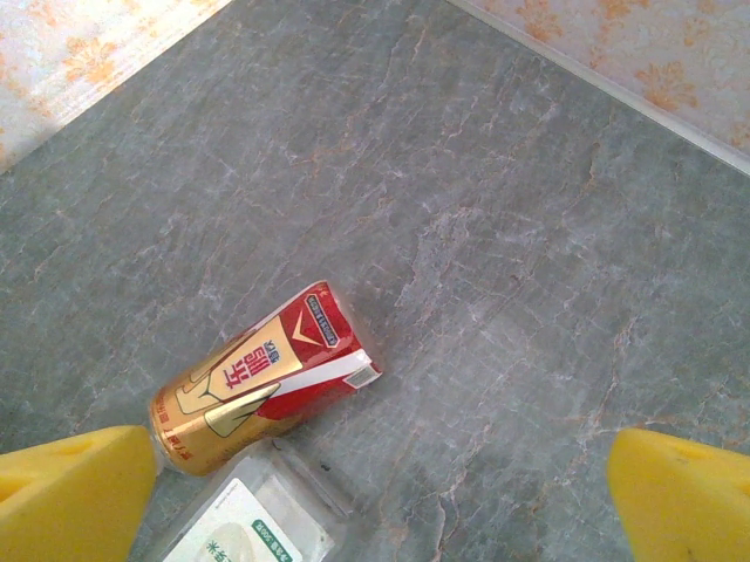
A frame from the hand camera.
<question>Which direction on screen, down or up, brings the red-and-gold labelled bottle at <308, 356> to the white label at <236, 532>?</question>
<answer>down</answer>
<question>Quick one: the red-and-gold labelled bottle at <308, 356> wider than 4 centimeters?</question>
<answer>yes</answer>
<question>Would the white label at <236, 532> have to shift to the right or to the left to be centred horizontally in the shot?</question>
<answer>right</answer>
